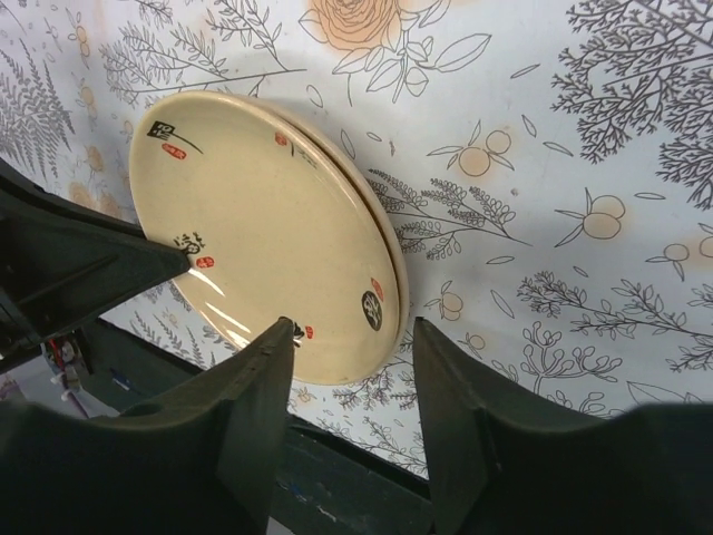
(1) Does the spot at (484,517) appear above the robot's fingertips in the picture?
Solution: no
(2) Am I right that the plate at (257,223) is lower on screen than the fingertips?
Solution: no
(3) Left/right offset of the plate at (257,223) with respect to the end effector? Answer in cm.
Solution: 4.8 cm left
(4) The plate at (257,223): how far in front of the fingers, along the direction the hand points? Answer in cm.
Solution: 7.7 cm
